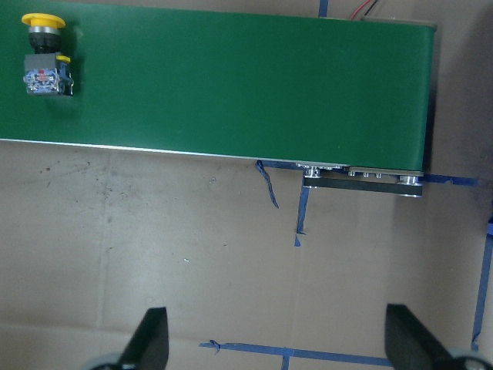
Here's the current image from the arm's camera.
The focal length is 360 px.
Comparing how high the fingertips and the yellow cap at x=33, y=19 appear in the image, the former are lower.
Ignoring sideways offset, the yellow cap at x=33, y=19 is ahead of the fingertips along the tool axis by 229 millimetres.
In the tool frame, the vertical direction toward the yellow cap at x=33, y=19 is up.
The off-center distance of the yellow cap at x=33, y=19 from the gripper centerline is 233 millimetres left.
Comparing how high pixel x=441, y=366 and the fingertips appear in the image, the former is lower.
